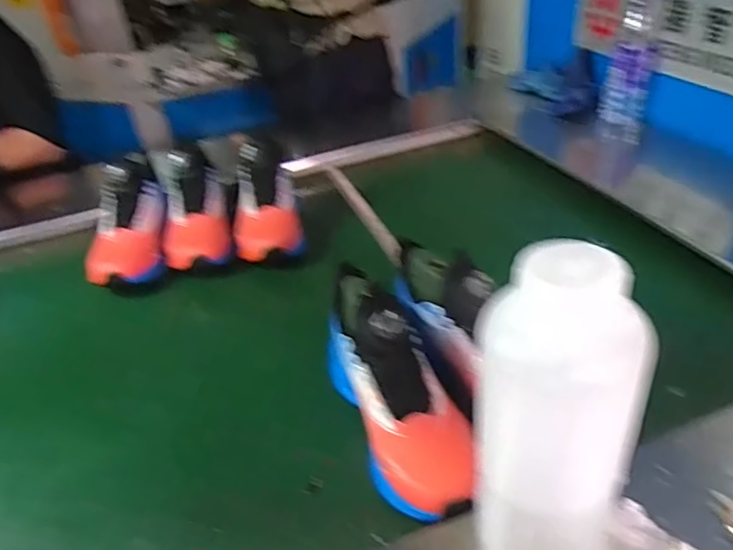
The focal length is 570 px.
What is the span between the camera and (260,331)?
0.814 m

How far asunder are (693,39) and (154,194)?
2.924 feet

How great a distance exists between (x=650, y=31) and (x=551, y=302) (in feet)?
3.021

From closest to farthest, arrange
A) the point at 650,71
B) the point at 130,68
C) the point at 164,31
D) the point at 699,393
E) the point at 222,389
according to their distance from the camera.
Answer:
1. the point at 699,393
2. the point at 222,389
3. the point at 650,71
4. the point at 130,68
5. the point at 164,31

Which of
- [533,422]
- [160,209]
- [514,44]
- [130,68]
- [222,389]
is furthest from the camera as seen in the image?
[130,68]

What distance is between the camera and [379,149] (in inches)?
47.23

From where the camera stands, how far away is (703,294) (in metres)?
0.680

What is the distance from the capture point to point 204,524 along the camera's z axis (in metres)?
0.515

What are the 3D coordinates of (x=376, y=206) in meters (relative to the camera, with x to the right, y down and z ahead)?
(0.019, -0.117, 1.049)

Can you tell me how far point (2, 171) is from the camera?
1.021 m

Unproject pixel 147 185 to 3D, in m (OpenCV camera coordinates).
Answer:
(-0.336, -0.133, 0.908)

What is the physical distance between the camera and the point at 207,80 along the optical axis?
1606 mm

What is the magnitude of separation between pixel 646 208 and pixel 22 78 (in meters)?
1.286

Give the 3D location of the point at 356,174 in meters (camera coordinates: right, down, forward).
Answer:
(-0.017, -0.192, 1.155)

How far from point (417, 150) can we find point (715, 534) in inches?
35.51

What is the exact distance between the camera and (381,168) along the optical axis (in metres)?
1.160

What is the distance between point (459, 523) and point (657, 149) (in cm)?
90.7

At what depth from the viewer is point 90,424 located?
0.635 meters

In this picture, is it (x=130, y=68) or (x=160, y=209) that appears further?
(x=130, y=68)

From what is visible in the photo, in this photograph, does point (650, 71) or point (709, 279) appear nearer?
point (709, 279)

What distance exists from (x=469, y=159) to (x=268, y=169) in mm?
404

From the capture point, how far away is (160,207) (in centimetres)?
90.7

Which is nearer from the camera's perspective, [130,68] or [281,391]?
[281,391]
